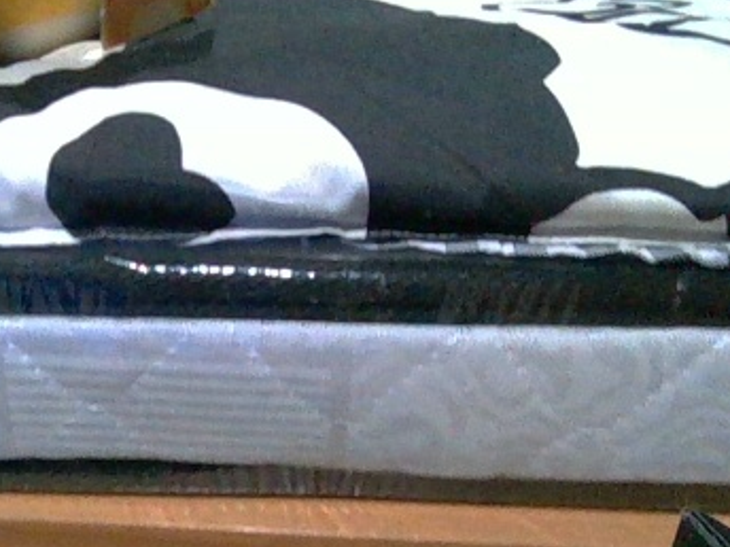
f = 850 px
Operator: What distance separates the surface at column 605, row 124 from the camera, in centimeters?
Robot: Approx. 26.3 cm.
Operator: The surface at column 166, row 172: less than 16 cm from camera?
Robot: No.
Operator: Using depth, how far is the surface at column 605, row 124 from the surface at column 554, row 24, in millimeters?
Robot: Approx. 87 mm.
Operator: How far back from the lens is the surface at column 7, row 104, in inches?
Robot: Approx. 9.6 in.
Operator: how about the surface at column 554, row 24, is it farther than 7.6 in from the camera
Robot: Yes.
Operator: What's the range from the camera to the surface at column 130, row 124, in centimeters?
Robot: Approx. 24.1 cm.
